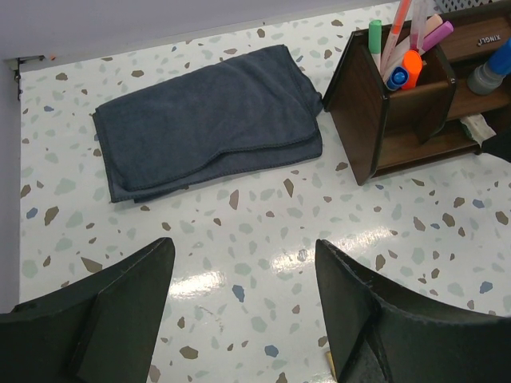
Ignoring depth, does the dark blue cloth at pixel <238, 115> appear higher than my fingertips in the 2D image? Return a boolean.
True.
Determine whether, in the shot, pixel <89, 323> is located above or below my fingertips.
Below.
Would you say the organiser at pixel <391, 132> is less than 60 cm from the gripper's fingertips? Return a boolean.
True
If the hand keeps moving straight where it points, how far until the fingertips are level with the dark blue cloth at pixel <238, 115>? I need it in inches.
Roughly 11.5 in.
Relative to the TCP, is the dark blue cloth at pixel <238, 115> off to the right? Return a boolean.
False
